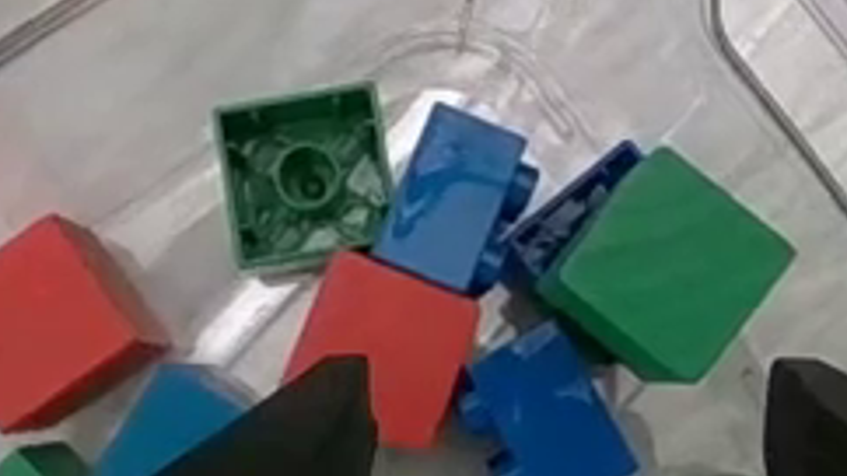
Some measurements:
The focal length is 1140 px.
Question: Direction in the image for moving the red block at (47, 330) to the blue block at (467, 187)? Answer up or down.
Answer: up

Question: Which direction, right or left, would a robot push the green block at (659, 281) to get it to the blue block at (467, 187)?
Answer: left

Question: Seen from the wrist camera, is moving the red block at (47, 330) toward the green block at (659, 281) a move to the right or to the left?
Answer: right

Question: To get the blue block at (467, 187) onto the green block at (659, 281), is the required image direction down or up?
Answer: down

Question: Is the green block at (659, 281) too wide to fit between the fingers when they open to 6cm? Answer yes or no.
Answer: no

